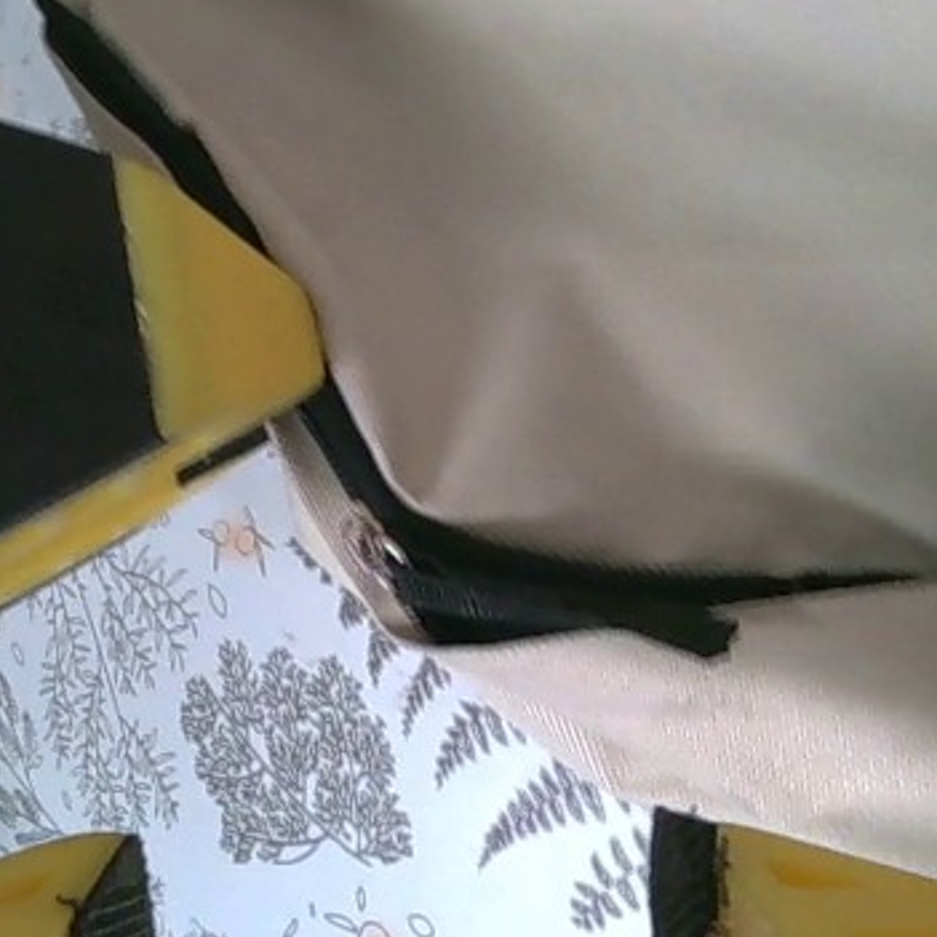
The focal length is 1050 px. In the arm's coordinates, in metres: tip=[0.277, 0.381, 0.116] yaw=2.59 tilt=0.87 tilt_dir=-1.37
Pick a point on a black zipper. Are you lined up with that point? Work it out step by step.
Black zipper: at (471, 588)
Going straight down, the gripper lands at: (787, 762)
Offset right in the picture ≈ -0.024 m
Offset up in the picture ≈ 0.029 m
Picture right, in the arm's axes = (cos(yaw), sin(yaw)) = (cos(2.59), sin(2.59)) = (-0.852, 0.524)
Picture up, in the arm's axes = (-sin(yaw), cos(yaw)) = (-0.524, -0.852)
Move = offset right * picture right + offset up * picture up = -0.024 * (-0.852, 0.524) + 0.029 * (-0.524, -0.852) = (0.005, -0.037) m
New position = tip + move = (0.277, 0.381) + (0.005, -0.037) = (0.282, 0.344) m
Length of the move = sqrt(0.005^2 + (-0.037)^2) = 0.037 m
Lined up (within 0.02 m)? 0.037 >= 0.02, so no
